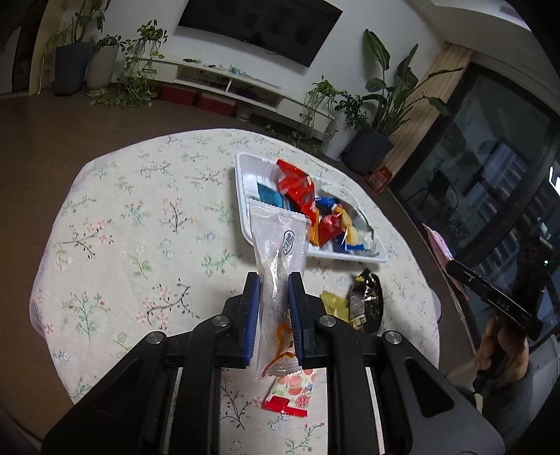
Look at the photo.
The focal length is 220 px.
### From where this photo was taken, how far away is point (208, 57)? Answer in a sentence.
Point (208, 57) lies at roughly 150.6 cm from the camera.

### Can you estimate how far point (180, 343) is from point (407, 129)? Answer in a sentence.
From point (407, 129) to point (180, 343) it is 281.4 cm.

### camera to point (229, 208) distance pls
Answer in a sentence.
Along the camera's viewing axis, point (229, 208) is 29.2 cm out.

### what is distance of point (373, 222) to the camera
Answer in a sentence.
The z-distance from the camera to point (373, 222) is 47.9 cm.

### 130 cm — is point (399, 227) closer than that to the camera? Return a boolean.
False

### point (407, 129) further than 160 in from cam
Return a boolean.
False

